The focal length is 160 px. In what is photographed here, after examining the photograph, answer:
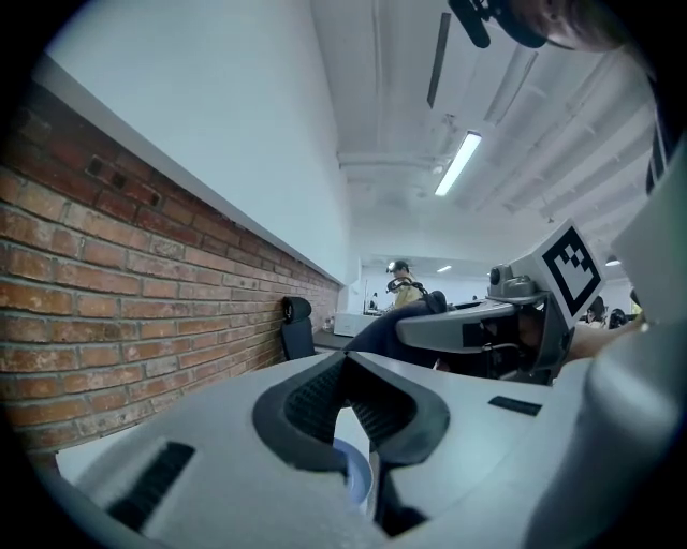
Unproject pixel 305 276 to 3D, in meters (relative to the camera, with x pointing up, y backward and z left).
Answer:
(-0.013, -1.424, 0.342)

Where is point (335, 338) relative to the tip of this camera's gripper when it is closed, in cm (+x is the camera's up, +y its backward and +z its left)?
(-59.8, -148.1, 9.3)

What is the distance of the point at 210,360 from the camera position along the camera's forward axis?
474mm

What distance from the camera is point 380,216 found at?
10.535 ft

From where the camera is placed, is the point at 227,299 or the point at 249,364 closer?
the point at 227,299

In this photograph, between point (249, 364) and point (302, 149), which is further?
point (302, 149)

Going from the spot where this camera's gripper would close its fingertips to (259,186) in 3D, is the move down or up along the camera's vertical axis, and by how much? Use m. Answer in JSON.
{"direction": "up", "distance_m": 0.386}

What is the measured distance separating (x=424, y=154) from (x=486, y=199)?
7.116 feet

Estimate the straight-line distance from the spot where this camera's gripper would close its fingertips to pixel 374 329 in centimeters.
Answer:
4.5

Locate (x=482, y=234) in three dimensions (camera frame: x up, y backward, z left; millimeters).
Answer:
(912, -2956, -3123)

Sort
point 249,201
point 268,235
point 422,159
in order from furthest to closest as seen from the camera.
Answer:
1. point 422,159
2. point 268,235
3. point 249,201

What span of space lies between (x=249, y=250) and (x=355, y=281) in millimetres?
2842

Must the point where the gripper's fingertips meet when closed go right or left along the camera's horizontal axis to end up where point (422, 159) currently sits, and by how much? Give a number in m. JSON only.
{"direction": "right", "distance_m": 0.874}

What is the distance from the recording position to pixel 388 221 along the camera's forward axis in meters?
3.201

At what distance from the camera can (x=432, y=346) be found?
0.385ft

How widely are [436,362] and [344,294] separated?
2.968m

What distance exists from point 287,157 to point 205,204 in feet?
1.487

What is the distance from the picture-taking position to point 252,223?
55.8 cm

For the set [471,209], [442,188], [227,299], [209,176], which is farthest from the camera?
[471,209]

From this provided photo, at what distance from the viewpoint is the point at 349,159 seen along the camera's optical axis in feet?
5.422

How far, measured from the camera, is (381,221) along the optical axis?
3216mm

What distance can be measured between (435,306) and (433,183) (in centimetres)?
286.8

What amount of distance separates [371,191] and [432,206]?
1.405 meters

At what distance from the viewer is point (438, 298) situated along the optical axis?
14.4 centimetres

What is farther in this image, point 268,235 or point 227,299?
point 268,235

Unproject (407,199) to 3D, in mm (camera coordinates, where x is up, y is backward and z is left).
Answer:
(1461, -2891, -1239)

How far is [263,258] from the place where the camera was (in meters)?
0.817
